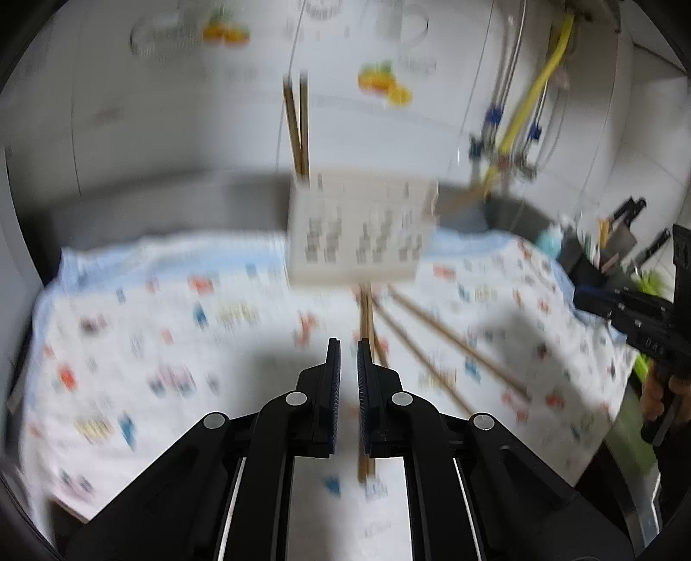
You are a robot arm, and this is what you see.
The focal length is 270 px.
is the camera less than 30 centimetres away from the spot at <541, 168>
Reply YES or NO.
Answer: NO
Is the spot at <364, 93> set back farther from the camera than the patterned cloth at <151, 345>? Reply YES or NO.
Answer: YES
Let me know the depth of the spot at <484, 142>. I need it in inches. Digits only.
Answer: 17.0
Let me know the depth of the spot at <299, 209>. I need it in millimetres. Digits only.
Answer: 271
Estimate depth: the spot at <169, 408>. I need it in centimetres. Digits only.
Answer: 18.3
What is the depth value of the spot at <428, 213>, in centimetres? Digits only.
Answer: 34.3
